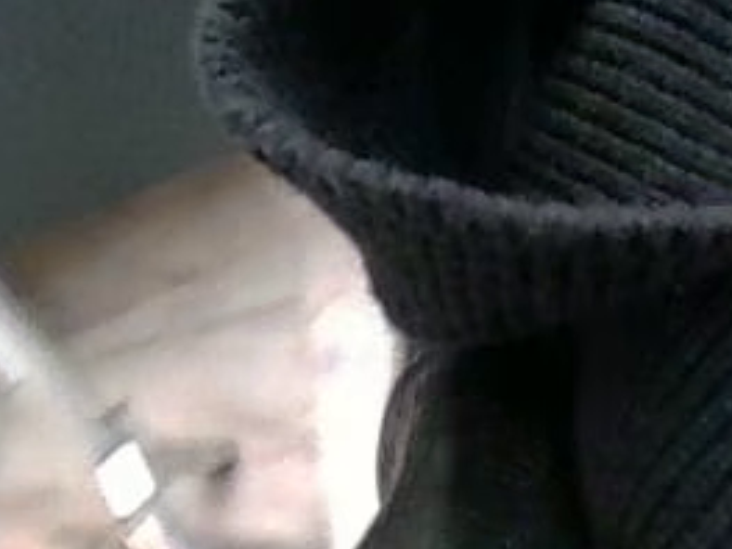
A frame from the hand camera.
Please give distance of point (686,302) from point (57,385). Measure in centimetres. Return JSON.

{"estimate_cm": 57.0}

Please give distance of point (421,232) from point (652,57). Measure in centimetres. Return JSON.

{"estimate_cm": 1.7}

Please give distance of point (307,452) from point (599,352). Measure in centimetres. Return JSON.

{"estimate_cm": 98.0}

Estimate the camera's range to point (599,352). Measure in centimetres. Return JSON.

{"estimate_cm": 6.1}

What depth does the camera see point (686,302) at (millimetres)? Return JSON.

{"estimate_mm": 58}

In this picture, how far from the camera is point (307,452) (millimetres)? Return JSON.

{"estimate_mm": 1026}

